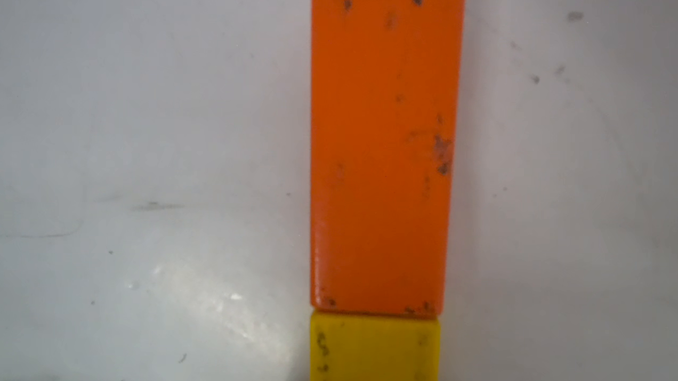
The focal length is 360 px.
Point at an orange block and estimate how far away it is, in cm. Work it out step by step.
Location: (384, 32)
Opposite edges: (312, 147), (453, 152)
Size in the image = √((453 − 312)² + (152 − 147)²) = 141 px
True size ≈ 2.8 cm
Distance = focal length × true size ÷ size in the image = 360 × 2.8 ÷ 141 = 7.1 cm
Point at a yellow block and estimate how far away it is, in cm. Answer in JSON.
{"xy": [373, 356], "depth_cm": 7.7}
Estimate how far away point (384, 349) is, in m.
0.08
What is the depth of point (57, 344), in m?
0.10
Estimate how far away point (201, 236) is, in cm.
9.1
